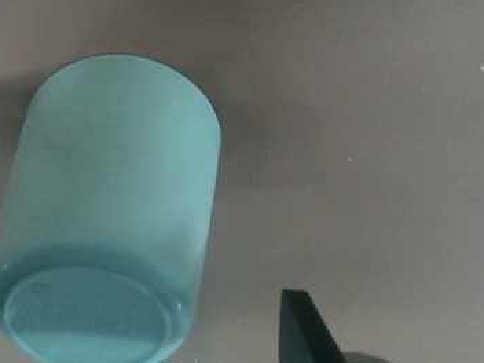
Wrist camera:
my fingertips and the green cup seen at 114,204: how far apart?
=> approximately 4.5 cm
